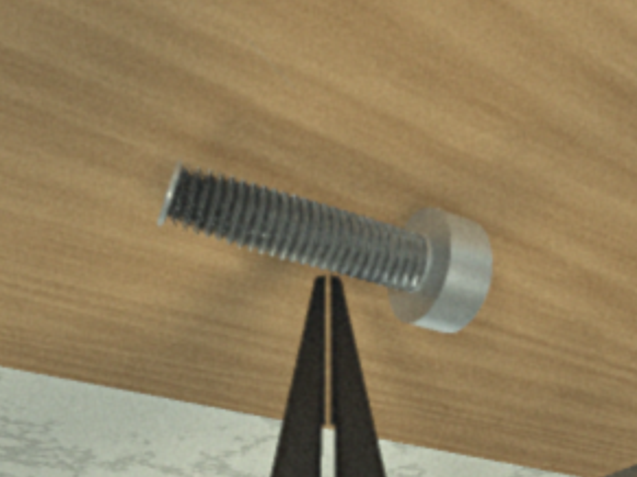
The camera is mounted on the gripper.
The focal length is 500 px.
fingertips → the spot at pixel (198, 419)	15 centimeters
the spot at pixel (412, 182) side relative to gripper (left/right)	right
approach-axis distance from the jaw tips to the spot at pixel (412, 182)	2 centimeters
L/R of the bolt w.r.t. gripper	right
